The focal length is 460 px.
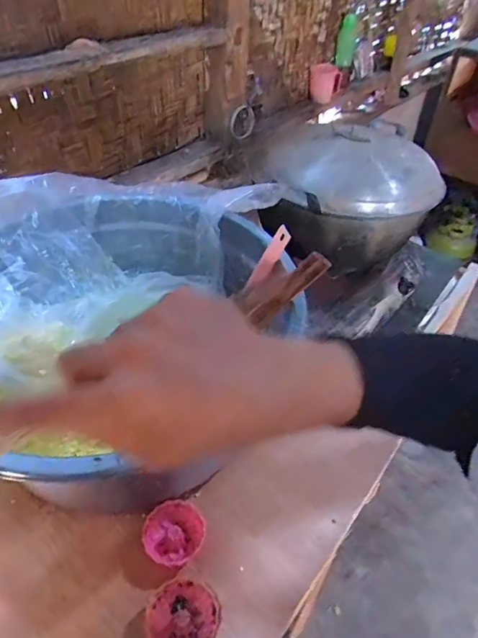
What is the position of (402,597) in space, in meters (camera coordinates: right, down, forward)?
(0.444, 0.754, 1.236)

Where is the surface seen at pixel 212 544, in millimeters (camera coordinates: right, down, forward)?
(-28, 231, 468)

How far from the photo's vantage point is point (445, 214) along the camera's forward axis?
2257mm

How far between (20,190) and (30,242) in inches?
2.62

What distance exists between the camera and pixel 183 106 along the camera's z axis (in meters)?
1.225

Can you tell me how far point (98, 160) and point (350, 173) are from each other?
0.612 metres

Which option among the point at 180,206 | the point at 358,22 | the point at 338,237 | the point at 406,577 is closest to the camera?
the point at 180,206

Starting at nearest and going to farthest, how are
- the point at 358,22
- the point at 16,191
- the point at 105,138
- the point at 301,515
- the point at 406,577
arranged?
the point at 301,515 < the point at 16,191 < the point at 105,138 < the point at 406,577 < the point at 358,22

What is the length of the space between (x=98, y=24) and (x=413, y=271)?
0.925m

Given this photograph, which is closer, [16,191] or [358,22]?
[16,191]

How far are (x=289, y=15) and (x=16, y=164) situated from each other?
935 mm

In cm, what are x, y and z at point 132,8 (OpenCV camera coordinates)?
(-23.5, -68.2, 100.1)

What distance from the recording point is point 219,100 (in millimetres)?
1239

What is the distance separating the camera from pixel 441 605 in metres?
1.220

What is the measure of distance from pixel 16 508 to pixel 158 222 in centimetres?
38.7

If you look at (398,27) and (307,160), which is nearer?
(307,160)

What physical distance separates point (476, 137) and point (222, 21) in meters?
1.446

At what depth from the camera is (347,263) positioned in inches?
40.10

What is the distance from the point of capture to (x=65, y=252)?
0.582 m

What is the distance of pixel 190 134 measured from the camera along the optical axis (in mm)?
1301

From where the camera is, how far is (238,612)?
42.7 centimetres

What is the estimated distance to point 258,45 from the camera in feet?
4.373
